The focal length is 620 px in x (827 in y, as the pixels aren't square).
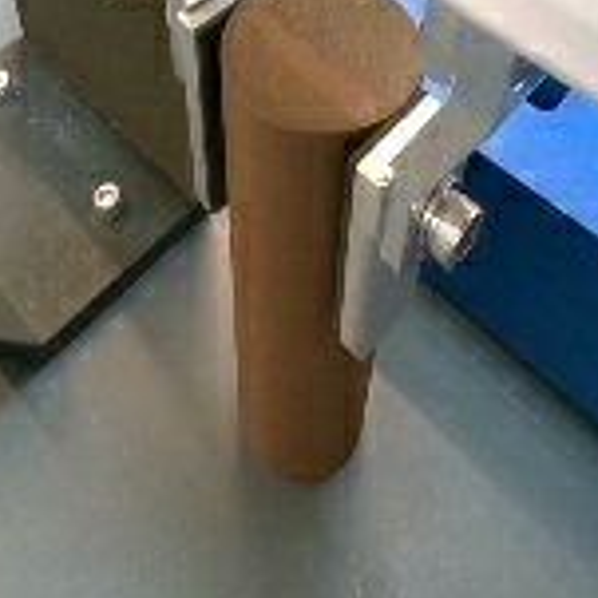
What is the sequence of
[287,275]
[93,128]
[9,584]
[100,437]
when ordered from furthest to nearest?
[93,128], [100,437], [9,584], [287,275]

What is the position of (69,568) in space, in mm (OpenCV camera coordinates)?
(-66, 58, 171)

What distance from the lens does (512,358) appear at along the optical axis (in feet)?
0.699

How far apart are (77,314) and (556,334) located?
156 millimetres

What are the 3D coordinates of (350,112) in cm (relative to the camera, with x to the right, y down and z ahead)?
(0.9, -2.5, 11.6)

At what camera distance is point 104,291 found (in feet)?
0.699

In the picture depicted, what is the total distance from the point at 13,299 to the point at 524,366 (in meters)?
0.175

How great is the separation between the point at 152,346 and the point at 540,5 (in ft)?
0.531

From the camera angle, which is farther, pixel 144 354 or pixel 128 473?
pixel 144 354

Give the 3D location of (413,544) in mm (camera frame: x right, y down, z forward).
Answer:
(34, 54, 179)

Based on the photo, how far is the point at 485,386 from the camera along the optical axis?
0.207 meters

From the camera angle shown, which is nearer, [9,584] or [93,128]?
[9,584]

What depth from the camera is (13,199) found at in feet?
0.757

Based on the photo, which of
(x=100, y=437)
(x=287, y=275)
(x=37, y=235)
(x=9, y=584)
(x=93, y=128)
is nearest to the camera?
(x=287, y=275)

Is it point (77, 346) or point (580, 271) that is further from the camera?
point (77, 346)

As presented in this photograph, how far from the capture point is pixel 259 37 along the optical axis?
0.125 metres

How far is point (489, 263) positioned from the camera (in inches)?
7.98

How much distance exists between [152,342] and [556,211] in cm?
13.0

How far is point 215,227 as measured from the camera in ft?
0.780

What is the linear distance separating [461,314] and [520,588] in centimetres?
7.5

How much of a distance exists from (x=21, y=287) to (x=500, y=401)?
165 millimetres

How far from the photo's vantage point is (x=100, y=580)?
0.170m

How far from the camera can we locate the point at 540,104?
23.3 cm
